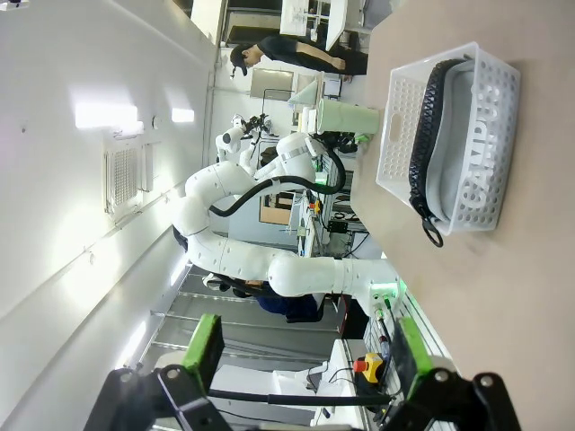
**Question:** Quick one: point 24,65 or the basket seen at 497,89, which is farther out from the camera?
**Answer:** point 24,65

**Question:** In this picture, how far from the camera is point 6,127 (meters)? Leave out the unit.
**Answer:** 1.94

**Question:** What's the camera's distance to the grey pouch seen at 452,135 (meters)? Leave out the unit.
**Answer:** 0.33

